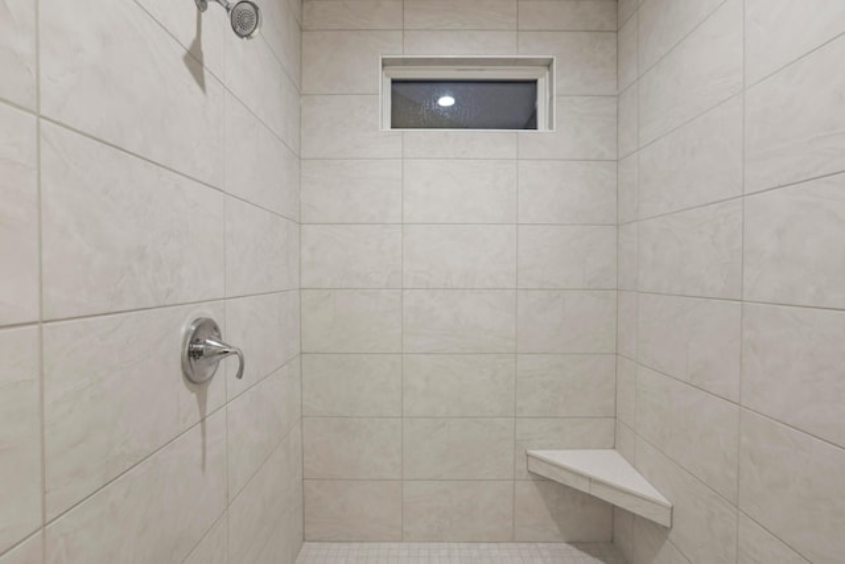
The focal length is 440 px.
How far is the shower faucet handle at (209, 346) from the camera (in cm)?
102.2
